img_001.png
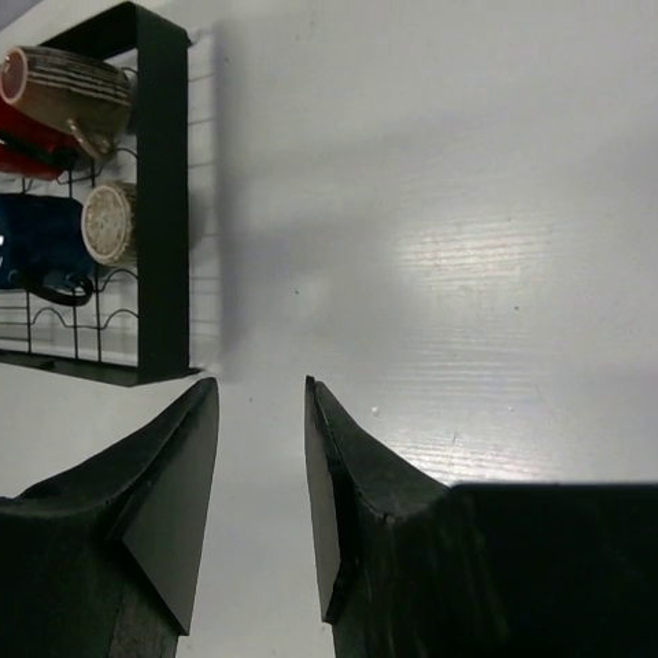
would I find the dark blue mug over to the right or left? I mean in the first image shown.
left
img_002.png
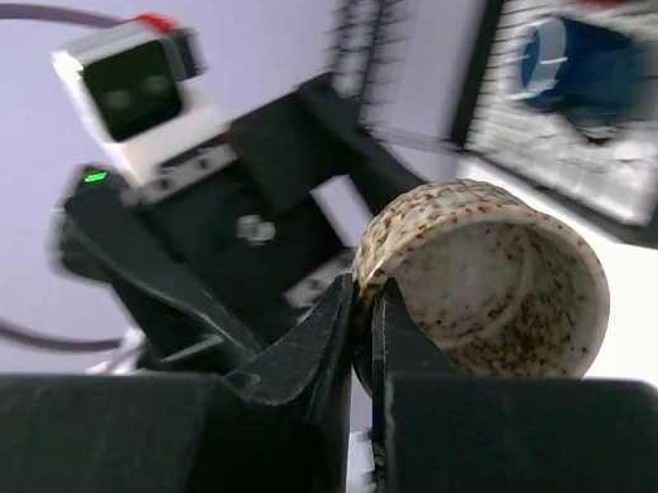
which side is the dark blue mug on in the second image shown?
right
